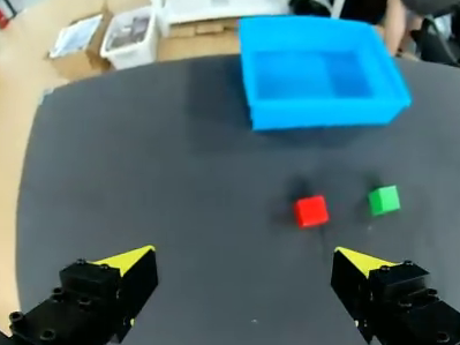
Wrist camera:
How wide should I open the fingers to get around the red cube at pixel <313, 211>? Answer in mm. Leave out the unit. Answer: 36
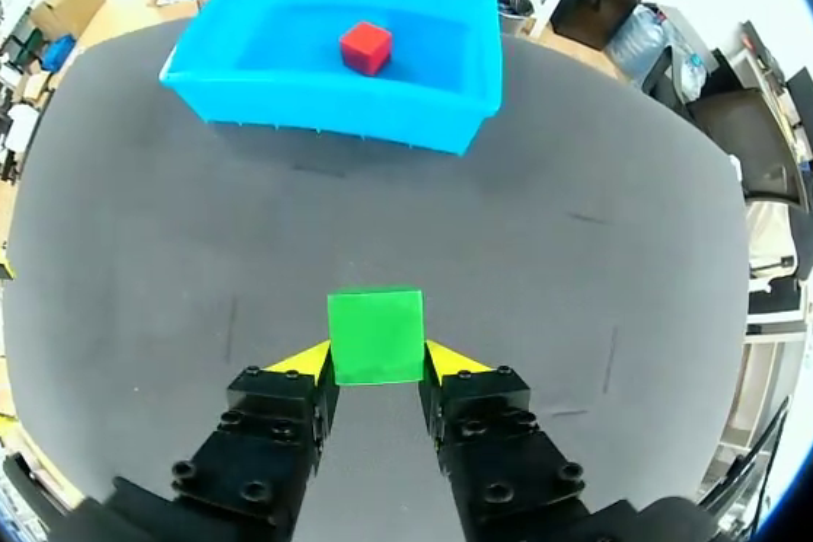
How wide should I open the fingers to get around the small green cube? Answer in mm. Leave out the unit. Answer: 33
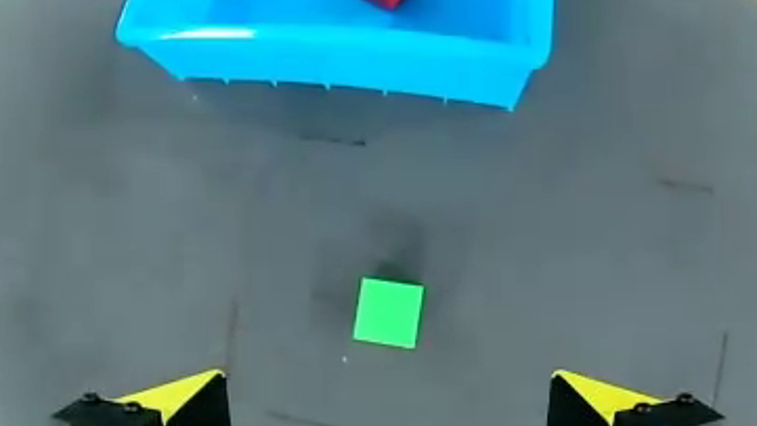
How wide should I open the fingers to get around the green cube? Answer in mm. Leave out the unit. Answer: 30
